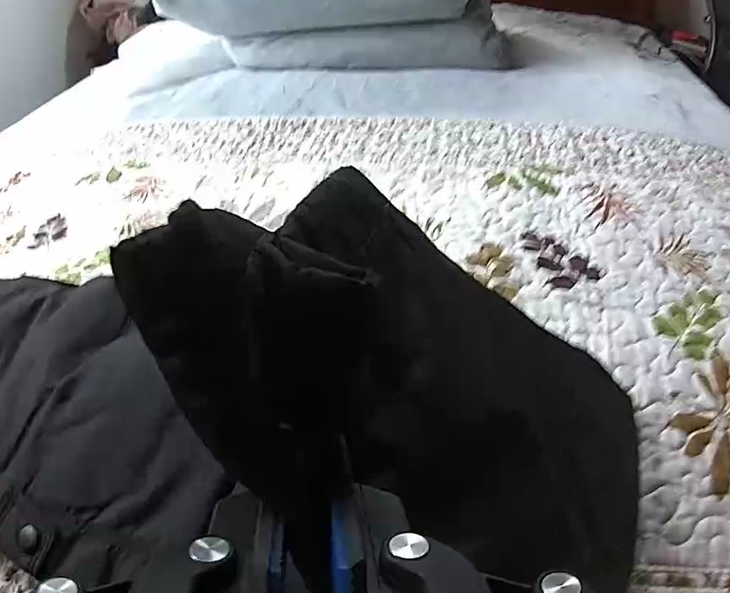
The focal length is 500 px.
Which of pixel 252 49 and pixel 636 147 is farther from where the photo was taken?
pixel 252 49

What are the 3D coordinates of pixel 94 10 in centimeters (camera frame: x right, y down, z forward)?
(-110.9, -126.2, 164.1)

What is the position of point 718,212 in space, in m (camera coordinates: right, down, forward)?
(0.423, -0.104, 0.473)

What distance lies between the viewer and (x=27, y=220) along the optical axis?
584mm

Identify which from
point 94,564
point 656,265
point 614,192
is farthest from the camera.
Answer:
point 614,192

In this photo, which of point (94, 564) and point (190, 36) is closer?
point (94, 564)

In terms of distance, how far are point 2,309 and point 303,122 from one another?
56.1 centimetres

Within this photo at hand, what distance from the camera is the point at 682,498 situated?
0.237 meters

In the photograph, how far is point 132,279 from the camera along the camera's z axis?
0.274 feet

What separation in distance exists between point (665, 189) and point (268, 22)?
819 mm

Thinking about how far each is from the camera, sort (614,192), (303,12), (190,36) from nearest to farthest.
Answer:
(614,192) → (303,12) → (190,36)

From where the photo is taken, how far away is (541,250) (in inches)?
17.19

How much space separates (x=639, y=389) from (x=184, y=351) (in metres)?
0.319

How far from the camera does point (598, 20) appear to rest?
4.673ft

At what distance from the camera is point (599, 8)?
4.914ft

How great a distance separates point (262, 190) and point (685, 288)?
19.16 inches

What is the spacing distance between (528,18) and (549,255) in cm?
130.8

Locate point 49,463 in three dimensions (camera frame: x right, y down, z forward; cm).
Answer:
(-19.1, 10.2, 24.7)

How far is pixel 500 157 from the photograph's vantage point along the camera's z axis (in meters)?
0.605

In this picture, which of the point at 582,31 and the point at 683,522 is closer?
the point at 683,522

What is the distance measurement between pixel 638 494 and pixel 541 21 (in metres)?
1.512

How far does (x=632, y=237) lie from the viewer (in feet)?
1.462

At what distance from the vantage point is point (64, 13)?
1.581 metres
